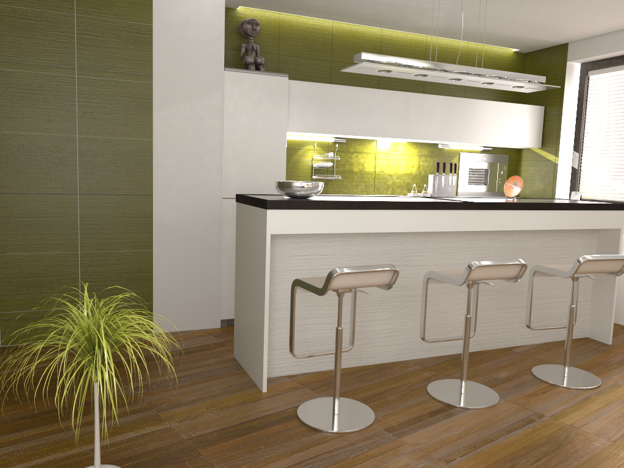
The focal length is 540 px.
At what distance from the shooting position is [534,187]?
5867mm

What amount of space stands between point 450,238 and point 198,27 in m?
2.45

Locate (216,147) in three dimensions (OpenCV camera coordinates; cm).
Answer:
(-75, -68, 425)

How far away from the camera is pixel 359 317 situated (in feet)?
11.9

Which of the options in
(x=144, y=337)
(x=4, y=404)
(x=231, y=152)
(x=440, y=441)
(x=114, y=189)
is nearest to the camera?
(x=144, y=337)

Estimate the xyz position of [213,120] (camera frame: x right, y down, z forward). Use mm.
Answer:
(-768, -886, 4215)

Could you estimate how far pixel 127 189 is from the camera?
402cm

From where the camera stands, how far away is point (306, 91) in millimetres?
4631

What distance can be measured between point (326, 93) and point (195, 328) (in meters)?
2.28

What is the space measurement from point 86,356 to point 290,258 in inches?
66.6

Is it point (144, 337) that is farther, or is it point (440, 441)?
point (440, 441)

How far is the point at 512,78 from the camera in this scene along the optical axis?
3.99 metres

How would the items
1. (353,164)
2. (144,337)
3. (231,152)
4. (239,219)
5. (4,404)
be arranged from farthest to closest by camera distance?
(353,164), (231,152), (239,219), (4,404), (144,337)

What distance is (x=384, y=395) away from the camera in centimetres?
320

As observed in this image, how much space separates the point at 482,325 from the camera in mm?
4058

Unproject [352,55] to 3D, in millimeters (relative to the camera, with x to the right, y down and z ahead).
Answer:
(384, -1690, 5125)

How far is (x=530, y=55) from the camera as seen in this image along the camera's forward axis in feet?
19.3

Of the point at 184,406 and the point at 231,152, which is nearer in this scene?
the point at 184,406

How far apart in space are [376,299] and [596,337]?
2.10m

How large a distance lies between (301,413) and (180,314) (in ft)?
5.73

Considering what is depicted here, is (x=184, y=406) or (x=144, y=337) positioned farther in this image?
(x=184, y=406)

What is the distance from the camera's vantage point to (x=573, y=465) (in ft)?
8.16

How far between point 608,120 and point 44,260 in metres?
5.16
